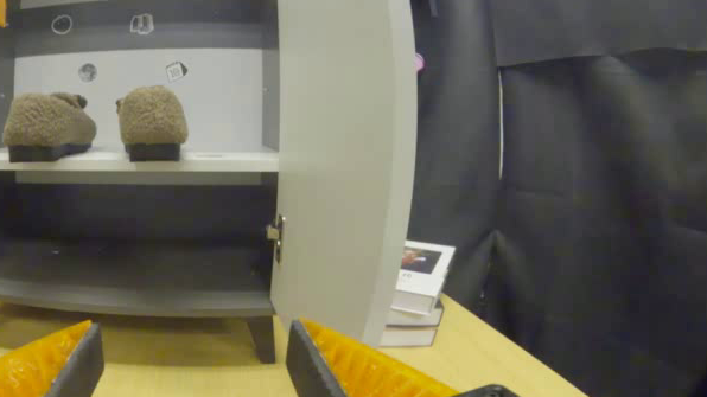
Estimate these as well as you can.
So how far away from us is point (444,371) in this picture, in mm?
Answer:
465
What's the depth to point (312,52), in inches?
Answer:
10.3
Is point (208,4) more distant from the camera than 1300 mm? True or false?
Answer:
false
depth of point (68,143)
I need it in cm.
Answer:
31.3
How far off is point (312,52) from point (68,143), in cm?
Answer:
28.1
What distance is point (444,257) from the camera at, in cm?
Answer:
63.2
